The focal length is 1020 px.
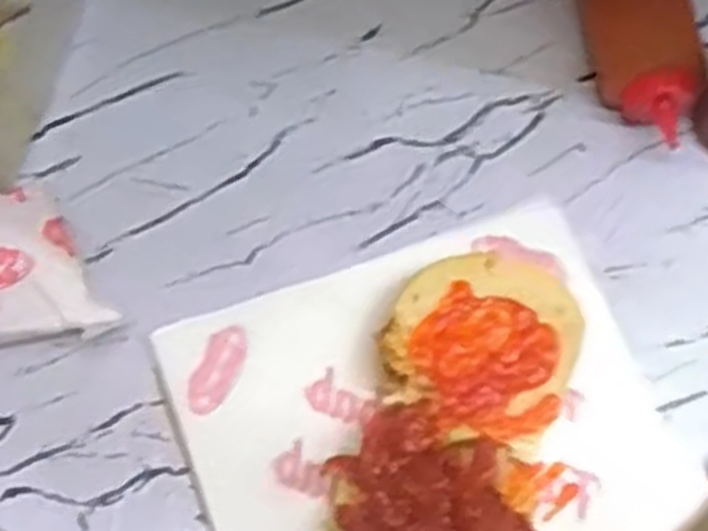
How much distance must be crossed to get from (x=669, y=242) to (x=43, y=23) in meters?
0.41

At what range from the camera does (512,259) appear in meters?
0.58

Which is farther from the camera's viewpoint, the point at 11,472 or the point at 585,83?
the point at 585,83

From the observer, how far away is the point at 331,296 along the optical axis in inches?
23.38

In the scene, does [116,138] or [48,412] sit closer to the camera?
[48,412]

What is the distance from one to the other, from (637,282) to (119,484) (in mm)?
317

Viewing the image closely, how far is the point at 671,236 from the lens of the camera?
24.61 inches

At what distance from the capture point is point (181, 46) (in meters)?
0.65

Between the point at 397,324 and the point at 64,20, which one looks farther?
the point at 64,20

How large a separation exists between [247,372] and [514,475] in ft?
0.50

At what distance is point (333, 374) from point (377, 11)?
24.5cm

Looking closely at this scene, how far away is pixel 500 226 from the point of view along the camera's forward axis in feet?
2.02

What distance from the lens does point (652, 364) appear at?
59.5cm

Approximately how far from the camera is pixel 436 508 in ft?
1.68

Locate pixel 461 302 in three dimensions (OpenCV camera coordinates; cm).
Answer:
(5.8, 2.0, 56.8)

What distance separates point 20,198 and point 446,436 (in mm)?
271

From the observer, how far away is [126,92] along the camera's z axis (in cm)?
63.3

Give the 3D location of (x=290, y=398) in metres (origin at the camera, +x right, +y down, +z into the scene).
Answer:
(-0.036, 0.074, 0.568)

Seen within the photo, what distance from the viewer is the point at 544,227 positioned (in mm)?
616

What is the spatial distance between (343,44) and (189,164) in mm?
129

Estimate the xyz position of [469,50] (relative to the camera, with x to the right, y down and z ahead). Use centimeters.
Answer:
(7.2, -13.6, 65.8)
